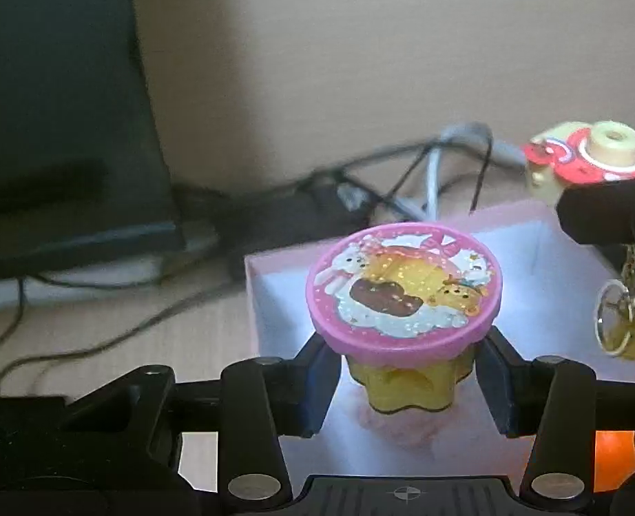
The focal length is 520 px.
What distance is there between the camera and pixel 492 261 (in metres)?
0.130

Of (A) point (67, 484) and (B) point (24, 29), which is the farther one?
(B) point (24, 29)

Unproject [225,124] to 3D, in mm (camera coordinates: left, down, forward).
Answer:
(70, -98, 373)

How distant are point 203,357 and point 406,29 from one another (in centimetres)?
26.4

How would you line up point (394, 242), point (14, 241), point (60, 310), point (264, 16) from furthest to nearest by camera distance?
point (60, 310)
point (264, 16)
point (14, 241)
point (394, 242)

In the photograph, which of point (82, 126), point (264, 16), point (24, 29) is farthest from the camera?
point (264, 16)

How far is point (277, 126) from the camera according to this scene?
1.240 feet

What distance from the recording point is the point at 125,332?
1.145 ft

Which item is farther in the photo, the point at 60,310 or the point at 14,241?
the point at 60,310

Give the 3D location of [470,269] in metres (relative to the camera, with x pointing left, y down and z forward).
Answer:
(-0.039, 0.003, 0.130)

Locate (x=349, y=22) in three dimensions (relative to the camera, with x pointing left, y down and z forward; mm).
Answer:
(-18, -163, 333)

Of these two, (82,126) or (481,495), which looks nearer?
(481,495)

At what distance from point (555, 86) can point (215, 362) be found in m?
0.333

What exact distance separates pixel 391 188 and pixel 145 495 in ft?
1.200

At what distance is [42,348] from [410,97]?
33.6 cm

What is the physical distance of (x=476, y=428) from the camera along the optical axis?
0.852 feet

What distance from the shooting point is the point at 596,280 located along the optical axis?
25.8cm

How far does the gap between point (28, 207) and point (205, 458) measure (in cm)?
16.7

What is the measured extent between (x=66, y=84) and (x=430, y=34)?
25.1 cm

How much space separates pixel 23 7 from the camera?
0.196 meters

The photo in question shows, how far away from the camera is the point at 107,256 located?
273mm

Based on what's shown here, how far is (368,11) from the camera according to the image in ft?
1.081

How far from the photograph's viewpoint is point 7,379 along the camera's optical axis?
32.1 cm
